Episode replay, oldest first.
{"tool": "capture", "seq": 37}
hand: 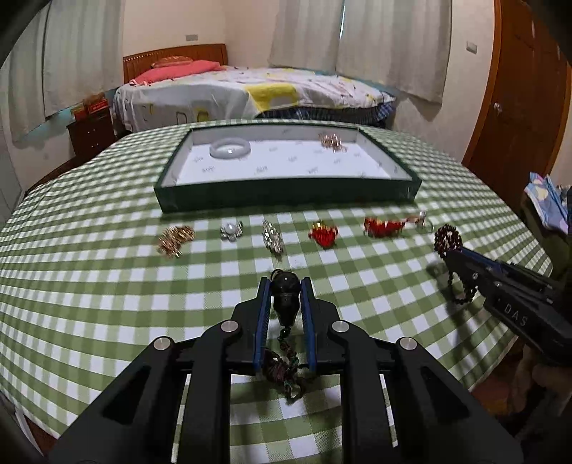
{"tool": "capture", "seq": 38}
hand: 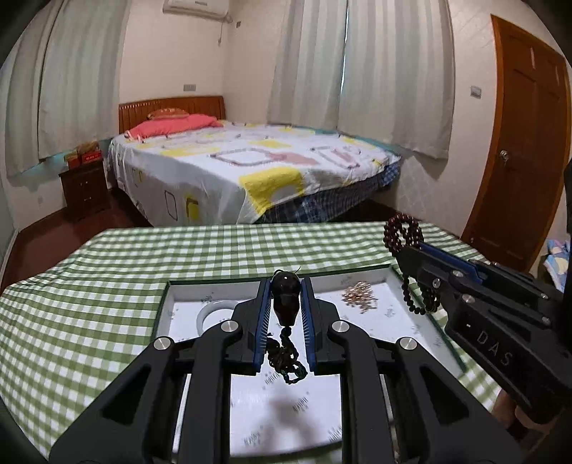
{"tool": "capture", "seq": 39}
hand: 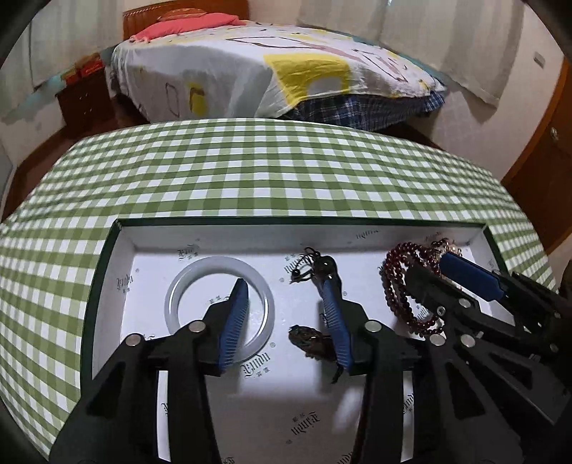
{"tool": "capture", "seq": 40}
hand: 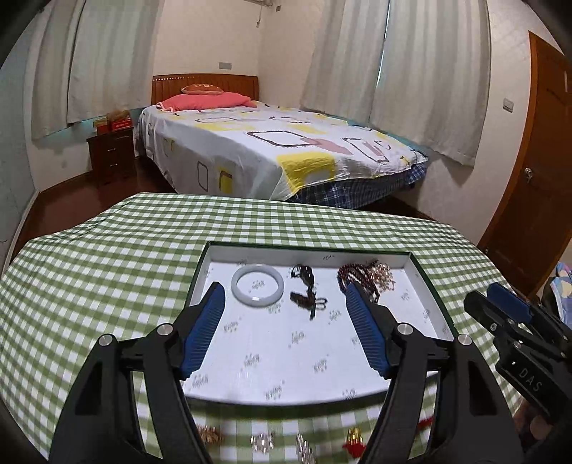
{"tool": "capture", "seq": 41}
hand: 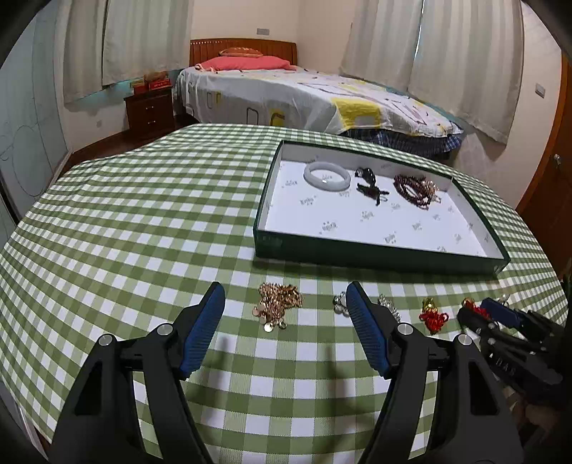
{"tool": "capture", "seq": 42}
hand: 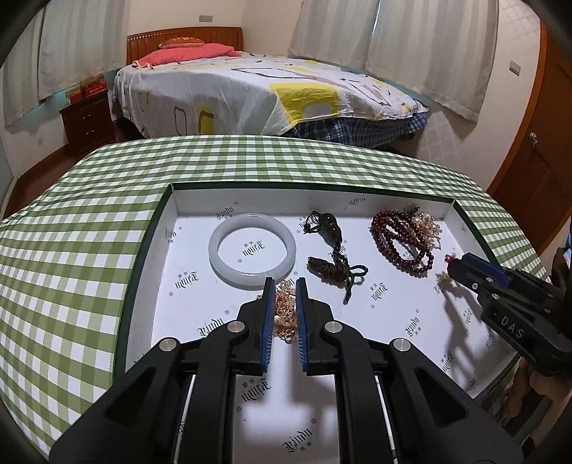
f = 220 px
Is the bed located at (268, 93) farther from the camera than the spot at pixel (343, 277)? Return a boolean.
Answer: True
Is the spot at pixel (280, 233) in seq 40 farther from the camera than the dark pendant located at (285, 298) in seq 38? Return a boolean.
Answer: True
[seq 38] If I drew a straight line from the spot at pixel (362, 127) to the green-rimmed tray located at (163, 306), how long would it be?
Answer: 1.739 m
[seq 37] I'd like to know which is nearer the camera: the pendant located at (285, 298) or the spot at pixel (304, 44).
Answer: The pendant located at (285, 298)
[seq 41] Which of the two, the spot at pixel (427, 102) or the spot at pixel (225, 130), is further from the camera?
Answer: The spot at pixel (427, 102)
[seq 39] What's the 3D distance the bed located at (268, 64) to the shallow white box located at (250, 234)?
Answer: 0.283 m
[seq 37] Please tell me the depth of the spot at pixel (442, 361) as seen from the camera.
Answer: 0.118 m
